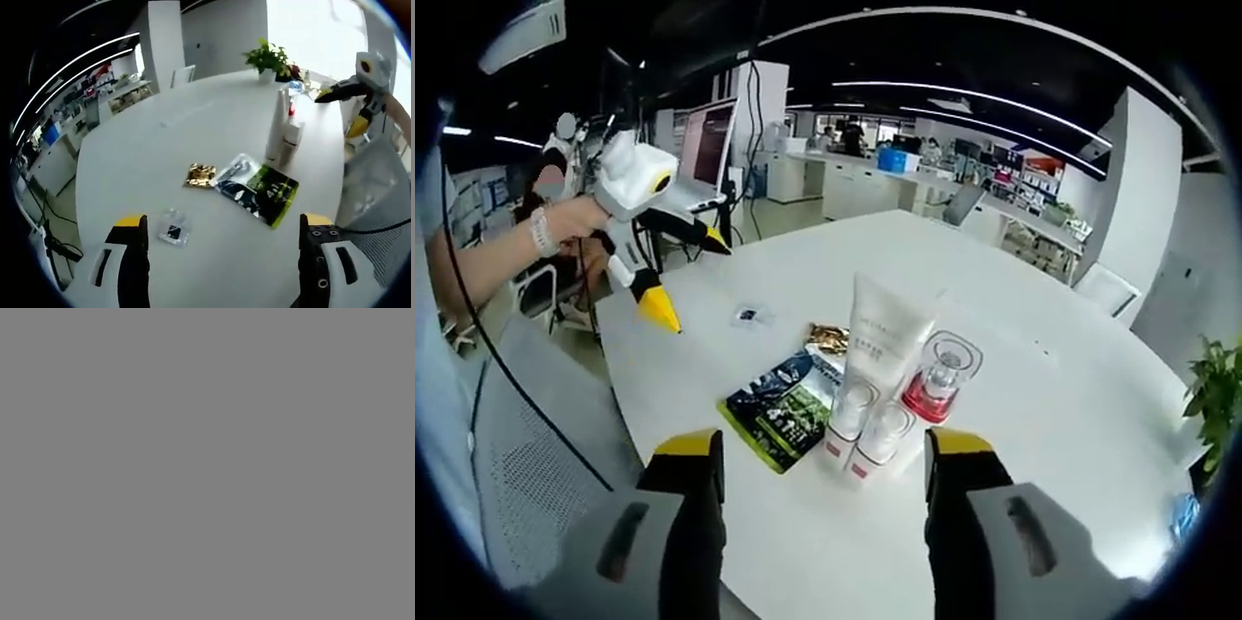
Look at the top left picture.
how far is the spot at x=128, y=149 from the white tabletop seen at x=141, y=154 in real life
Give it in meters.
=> 0.083
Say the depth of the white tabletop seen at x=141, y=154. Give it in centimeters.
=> 36.9
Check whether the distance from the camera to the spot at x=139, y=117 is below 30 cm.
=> no
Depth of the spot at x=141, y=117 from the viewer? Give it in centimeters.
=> 58.2
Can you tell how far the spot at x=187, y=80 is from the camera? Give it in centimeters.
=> 123.5
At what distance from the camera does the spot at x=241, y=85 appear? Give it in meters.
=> 0.829
